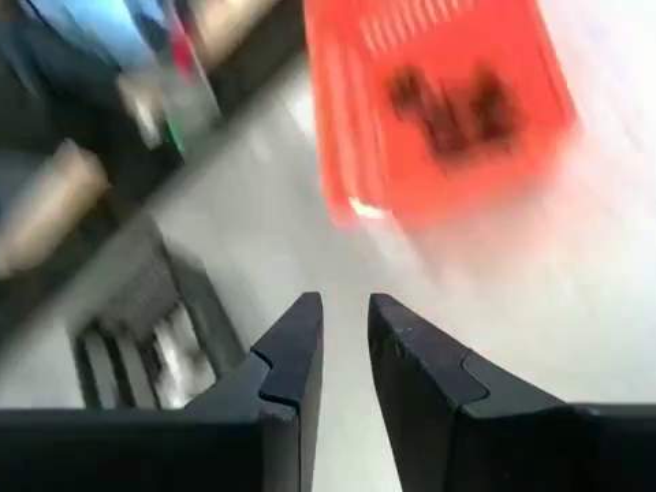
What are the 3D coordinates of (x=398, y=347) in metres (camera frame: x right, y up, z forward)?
(0.013, -0.019, 0.084)

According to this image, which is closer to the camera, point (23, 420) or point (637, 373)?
point (23, 420)

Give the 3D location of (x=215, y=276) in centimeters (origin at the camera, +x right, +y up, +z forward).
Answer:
(-8.8, -2.4, 34.3)

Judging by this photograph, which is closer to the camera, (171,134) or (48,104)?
(48,104)

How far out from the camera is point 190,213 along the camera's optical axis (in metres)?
0.382

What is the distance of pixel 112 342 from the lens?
0.331 meters

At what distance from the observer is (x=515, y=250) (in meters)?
0.227

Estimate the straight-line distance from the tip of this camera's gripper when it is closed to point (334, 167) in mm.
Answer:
147

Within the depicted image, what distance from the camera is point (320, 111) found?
25.3 cm

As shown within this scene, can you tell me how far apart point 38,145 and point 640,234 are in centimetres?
35.8

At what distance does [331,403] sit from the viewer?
0.259 m

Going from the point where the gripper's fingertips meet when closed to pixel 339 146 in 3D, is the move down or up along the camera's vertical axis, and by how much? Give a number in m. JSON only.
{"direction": "up", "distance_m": 0.074}

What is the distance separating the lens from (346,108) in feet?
0.881

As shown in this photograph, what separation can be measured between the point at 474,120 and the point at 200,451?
9.95 inches

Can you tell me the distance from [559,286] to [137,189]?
346 mm

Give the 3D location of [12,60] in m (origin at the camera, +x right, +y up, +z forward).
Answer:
(-0.199, 0.117, 0.271)

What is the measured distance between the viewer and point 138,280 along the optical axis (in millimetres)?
314

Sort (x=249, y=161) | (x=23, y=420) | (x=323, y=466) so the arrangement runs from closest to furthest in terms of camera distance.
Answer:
1. (x=23, y=420)
2. (x=323, y=466)
3. (x=249, y=161)

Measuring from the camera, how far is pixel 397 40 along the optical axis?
0.293m

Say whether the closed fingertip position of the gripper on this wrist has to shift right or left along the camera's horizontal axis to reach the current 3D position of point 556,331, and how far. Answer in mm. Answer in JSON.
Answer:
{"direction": "right", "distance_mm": 99}

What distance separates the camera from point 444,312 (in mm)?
238

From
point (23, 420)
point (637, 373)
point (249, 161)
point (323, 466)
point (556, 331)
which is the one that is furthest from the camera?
point (249, 161)

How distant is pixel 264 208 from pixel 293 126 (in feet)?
0.222

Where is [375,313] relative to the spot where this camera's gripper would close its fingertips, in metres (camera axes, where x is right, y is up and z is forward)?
(0.004, 0.003, -0.010)

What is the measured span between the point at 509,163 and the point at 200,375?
0.791 ft

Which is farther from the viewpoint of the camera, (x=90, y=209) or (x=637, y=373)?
(x=90, y=209)

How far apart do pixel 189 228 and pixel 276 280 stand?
4.56 inches
